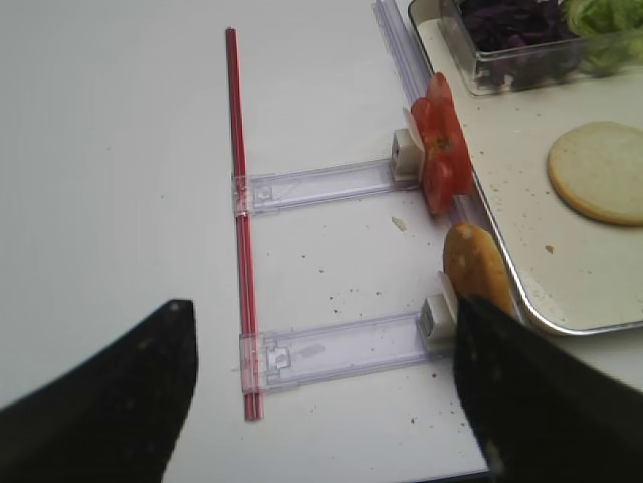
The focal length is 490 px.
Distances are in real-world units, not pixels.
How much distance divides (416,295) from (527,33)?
0.934 ft

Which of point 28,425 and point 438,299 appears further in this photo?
point 438,299

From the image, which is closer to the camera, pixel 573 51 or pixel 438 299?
pixel 438 299

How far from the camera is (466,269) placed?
280mm

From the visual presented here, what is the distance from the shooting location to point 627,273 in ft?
1.137

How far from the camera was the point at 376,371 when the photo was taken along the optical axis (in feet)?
1.058

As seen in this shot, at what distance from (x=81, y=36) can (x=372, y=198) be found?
0.382m

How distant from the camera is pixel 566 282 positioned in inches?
13.62

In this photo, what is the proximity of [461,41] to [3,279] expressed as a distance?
1.413ft

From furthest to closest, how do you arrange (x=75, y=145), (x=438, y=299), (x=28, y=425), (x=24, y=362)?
(x=75, y=145)
(x=24, y=362)
(x=438, y=299)
(x=28, y=425)

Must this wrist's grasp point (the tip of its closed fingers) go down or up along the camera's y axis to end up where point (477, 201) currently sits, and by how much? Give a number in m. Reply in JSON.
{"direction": "up", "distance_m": 0.040}

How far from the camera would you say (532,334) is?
0.096 meters

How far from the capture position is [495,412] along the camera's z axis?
0.097 metres

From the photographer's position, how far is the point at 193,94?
1.579 ft

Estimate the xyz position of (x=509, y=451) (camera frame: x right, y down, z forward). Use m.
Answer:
(0.035, 0.043, 0.092)

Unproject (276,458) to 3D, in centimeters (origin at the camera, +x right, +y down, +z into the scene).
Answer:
(-2.8, 14.5, 29.9)

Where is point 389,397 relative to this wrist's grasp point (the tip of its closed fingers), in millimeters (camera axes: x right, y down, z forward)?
(41, 86, 193)

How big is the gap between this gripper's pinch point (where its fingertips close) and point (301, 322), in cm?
22.8

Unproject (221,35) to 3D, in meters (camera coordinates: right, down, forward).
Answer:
(-0.108, -0.194, 0.528)

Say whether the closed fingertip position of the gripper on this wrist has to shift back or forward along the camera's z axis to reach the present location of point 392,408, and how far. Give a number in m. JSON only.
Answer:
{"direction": "forward", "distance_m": 0.189}

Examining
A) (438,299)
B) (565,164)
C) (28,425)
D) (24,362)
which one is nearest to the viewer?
(28,425)

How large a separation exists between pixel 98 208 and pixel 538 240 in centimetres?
34.8

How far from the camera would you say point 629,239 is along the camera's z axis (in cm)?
36.0

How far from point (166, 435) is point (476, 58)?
40.5cm

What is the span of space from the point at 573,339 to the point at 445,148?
0.153 metres

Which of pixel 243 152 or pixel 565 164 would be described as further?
pixel 243 152

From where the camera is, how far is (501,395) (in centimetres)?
9.4
